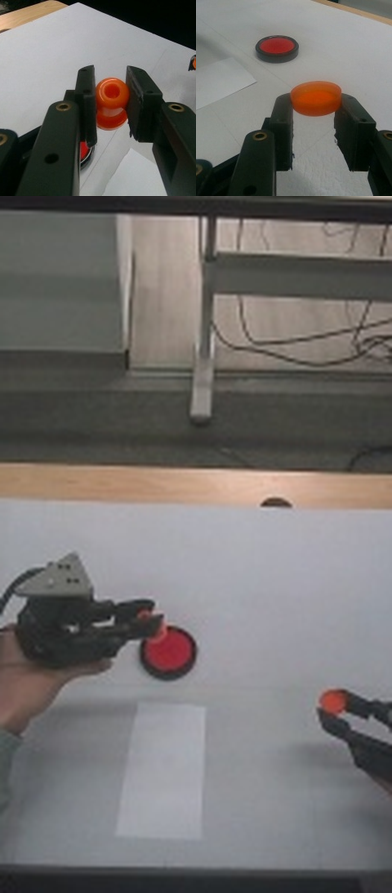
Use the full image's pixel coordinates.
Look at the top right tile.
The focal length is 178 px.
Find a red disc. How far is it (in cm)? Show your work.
Pixel: (277, 48)
Edges: (255, 49), (297, 49)
Size in the image = 297 - 255 = 42 px
Physical size ≈ 6.5 cm
Distance = focal length · physical size / size in the image = 178 · 6.5 / 42 = 27.5 cm
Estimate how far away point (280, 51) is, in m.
0.268
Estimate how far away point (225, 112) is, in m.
0.195
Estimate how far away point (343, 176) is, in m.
0.147
